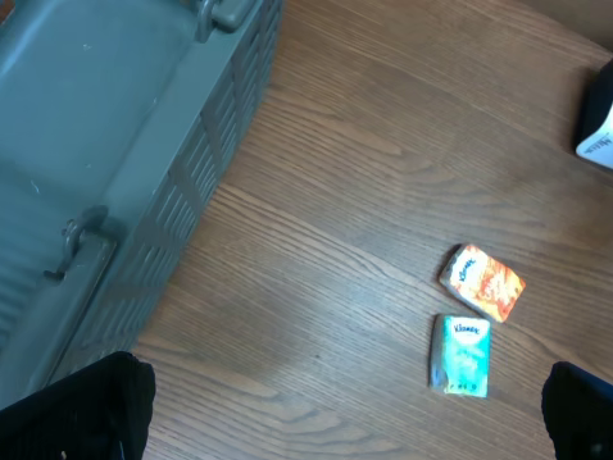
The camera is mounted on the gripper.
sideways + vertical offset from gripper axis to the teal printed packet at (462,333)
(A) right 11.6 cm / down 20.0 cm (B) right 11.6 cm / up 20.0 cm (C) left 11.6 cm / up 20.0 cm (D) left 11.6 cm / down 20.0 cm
A
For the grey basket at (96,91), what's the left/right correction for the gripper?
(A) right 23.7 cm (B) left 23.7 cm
B
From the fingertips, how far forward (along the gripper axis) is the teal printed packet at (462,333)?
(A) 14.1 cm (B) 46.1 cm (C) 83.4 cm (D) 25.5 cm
D
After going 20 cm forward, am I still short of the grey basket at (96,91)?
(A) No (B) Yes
B
